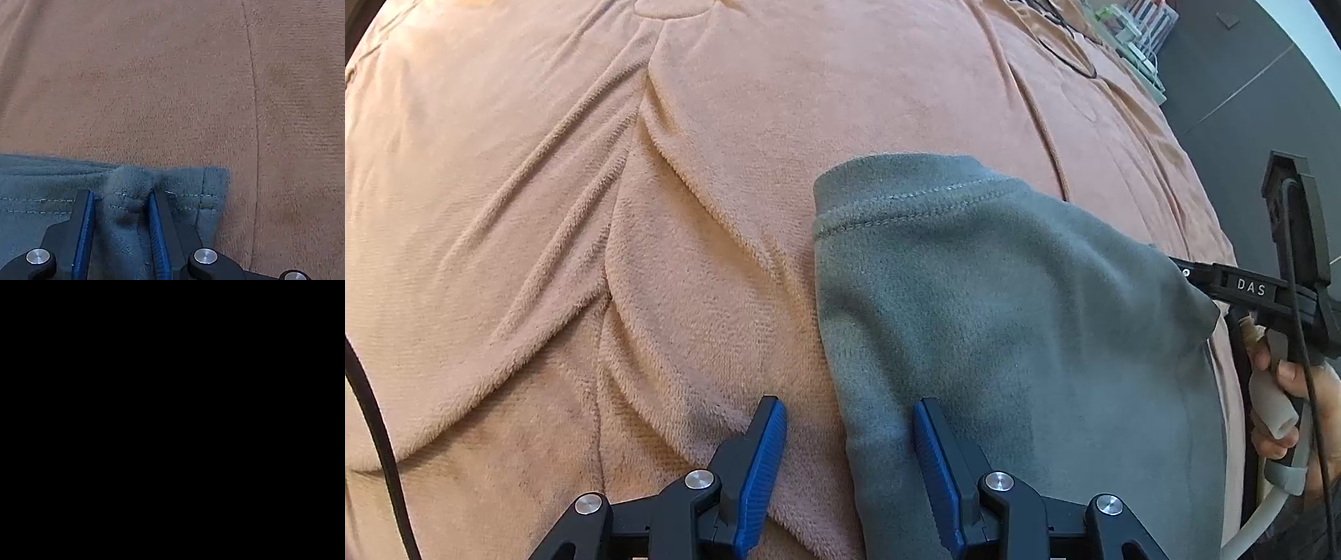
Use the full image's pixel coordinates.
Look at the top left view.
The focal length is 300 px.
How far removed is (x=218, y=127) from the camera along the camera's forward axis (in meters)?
0.130

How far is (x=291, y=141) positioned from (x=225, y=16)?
6.6 cm

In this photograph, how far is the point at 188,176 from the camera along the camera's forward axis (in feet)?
0.378

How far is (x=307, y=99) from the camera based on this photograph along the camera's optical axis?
12.6cm

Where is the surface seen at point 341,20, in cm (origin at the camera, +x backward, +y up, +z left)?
(-13.0, 5.6, -8.7)

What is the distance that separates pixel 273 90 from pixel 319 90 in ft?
0.071

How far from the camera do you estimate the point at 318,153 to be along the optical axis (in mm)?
119

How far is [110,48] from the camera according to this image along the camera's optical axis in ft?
0.475

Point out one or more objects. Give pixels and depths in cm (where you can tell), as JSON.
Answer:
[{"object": "garment", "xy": [7, 214]}, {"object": "orange bedspread", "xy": [173, 13], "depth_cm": 14.4}]

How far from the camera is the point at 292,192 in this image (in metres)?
0.117

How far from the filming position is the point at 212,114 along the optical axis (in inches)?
5.16

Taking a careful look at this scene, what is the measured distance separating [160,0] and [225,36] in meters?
0.039

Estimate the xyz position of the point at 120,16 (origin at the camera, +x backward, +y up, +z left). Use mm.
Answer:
(-148, 63, 25)

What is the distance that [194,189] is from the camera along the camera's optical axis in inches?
4.47

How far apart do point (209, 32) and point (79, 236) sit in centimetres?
10.6
